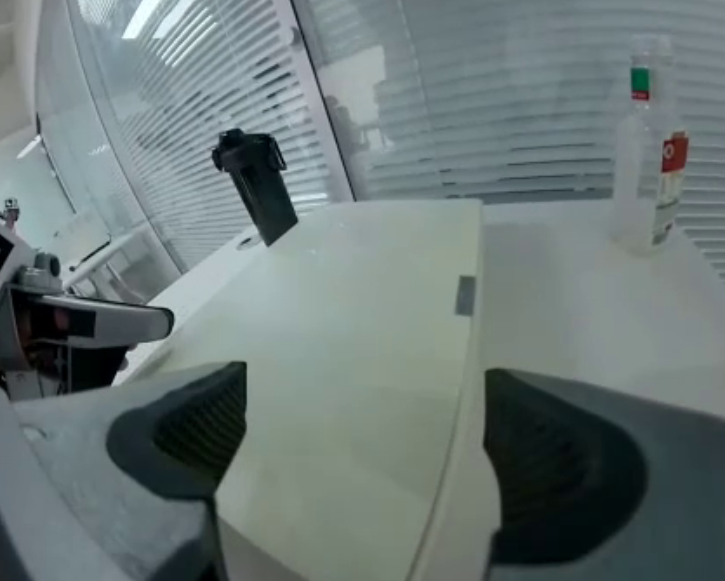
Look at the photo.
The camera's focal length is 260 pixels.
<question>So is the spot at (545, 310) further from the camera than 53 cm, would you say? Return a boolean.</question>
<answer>false</answer>
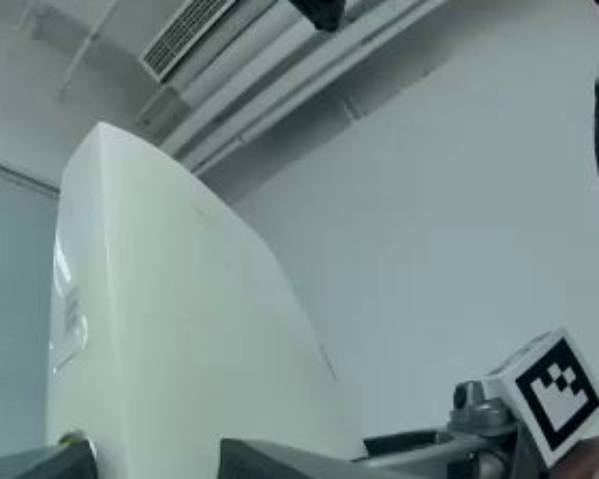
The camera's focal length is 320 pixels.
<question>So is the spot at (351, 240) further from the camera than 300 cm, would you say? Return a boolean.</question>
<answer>false</answer>
